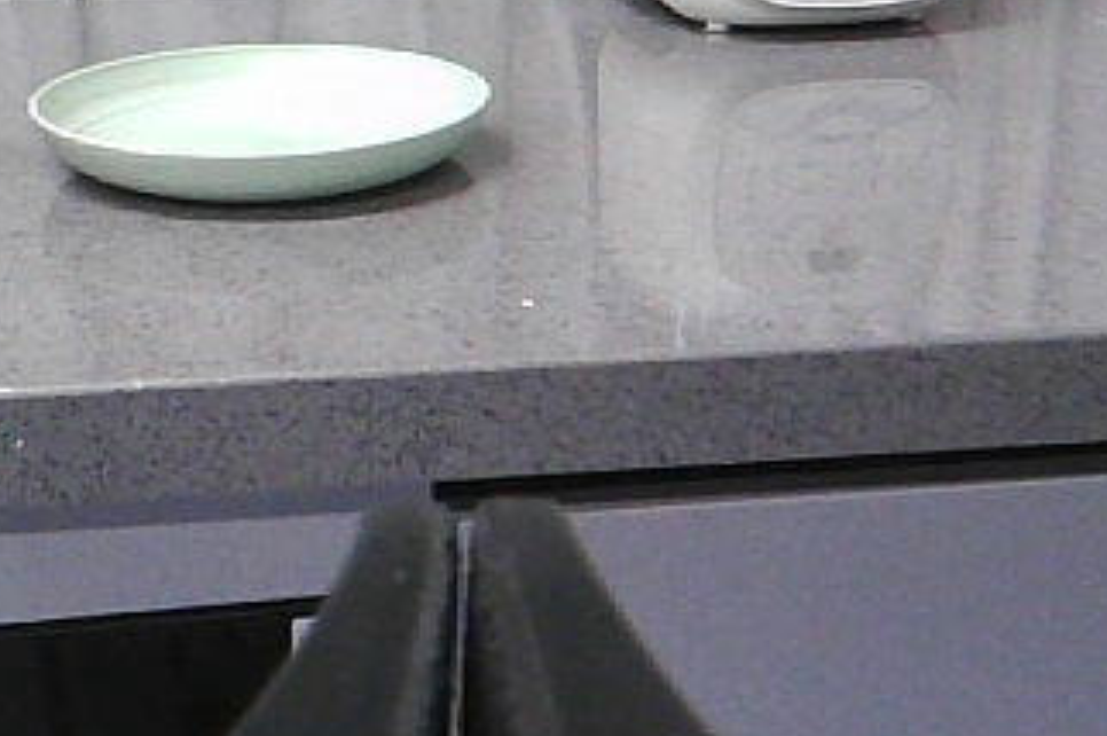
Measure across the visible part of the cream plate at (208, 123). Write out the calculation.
True size ≈ 17.9 cm
Edges: (39, 123), (472, 123)
Size in pixels = 472 - 39 = 433 px
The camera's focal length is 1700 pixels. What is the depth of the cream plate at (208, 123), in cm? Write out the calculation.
Distance = focal length * true size / size in pixels = 1700 * 17.9 / 433 = 70.3 cm
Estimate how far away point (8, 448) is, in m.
0.505
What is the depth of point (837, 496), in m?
0.561
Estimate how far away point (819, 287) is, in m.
0.581
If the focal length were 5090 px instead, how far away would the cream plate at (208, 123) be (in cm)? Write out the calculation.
Distance = focal length * true size / size in pixels = 5090 * 17.9 / 433 = 210.4 cm
